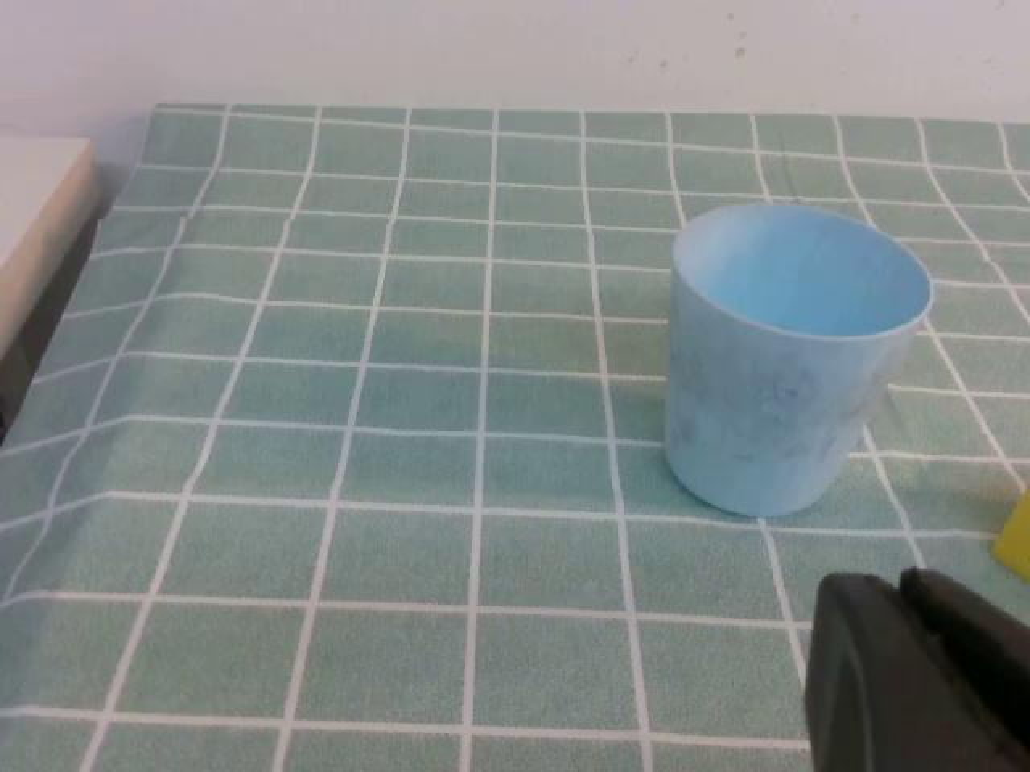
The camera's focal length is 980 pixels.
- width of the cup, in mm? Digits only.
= 69
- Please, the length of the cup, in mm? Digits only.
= 106
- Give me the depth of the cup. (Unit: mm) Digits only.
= 296
